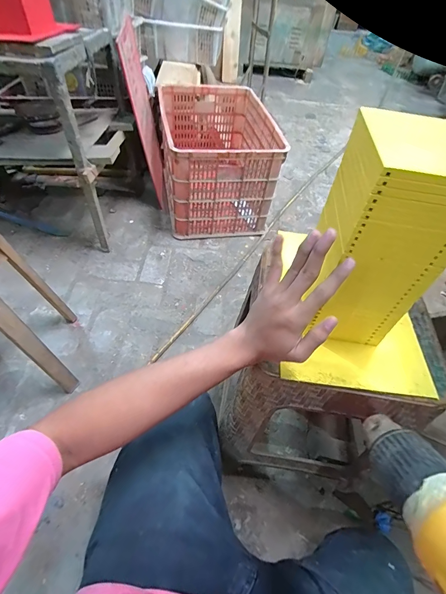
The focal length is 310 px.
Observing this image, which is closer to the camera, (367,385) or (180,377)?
(180,377)

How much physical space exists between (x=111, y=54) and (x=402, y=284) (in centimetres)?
123.6

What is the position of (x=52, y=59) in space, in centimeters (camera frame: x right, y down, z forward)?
(-40.9, -57.1, 73.2)

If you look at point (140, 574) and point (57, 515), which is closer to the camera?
point (140, 574)

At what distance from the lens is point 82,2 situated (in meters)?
1.139

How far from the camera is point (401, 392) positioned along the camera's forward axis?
40.1 centimetres

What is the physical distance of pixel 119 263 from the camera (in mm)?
1189

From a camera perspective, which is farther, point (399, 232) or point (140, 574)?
point (140, 574)

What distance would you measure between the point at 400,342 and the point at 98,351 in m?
0.805

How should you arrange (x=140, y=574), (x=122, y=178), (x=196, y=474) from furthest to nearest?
1. (x=122, y=178)
2. (x=196, y=474)
3. (x=140, y=574)

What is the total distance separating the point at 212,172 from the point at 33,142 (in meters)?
0.656

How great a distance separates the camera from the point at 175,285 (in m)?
1.131

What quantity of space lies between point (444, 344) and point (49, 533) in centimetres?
113.8

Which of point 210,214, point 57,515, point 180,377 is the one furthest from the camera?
point 210,214

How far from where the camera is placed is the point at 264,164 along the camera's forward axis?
1.112 metres

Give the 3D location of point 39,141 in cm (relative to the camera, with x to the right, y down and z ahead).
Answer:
(-66.0, -56.0, 109.8)

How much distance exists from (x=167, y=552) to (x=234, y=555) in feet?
0.325

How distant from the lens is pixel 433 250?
1.022ft

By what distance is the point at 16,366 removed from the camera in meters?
0.885

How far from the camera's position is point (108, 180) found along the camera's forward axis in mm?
1529

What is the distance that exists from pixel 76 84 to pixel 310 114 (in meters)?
1.841

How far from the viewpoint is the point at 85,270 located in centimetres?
115.1

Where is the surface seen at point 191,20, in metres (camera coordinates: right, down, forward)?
(-0.164, -1.464, 1.612)
